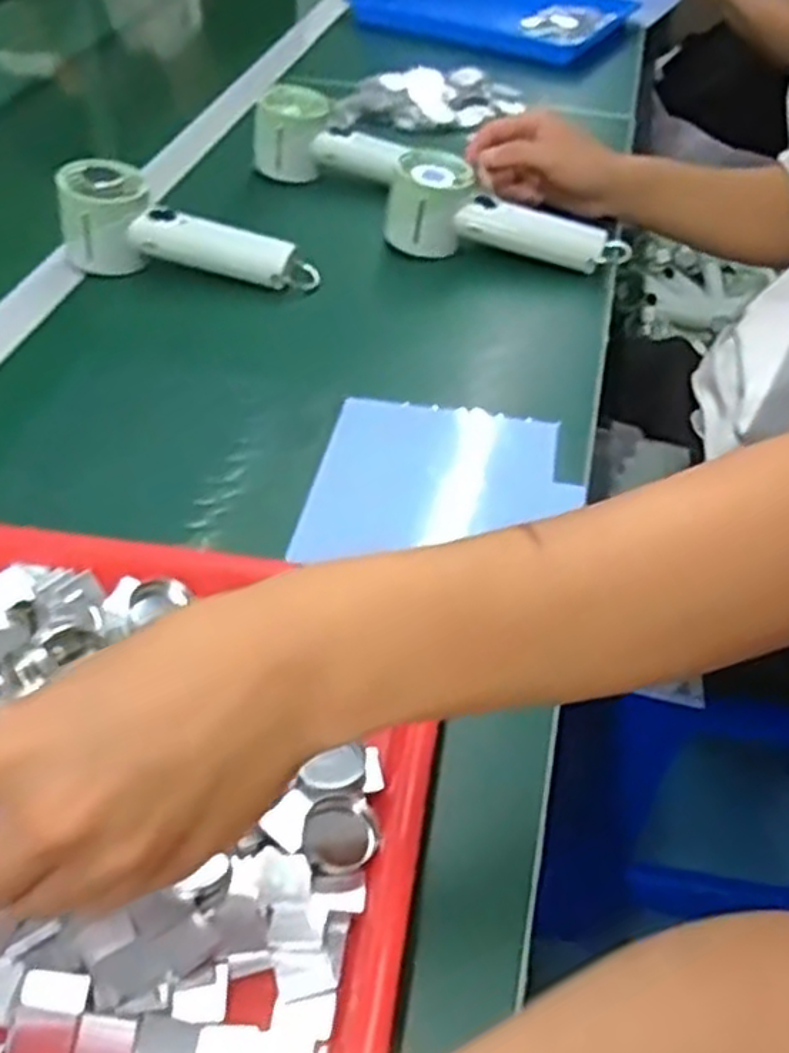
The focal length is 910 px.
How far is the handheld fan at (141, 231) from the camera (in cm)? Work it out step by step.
Edges: (63, 246), (314, 267)
Actual size ~ 18.8 cm
Size in the image = sqrt((314 - 63)**2 + (267 - 246)**2) = 252 px
Depth = focal length * actual size / size in the image = 910 * 18.8 / 252 = 67.9 cm
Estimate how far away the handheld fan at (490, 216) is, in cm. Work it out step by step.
Edges: (384, 223), (628, 247)
Actual size ~ 19.7 cm
Size in the image = sqrt((628 - 384)**2 + (247 - 223)**2) = 245 px
Depth = focal length * actual size / size in the image = 910 * 19.7 / 245 = 73.2 cm
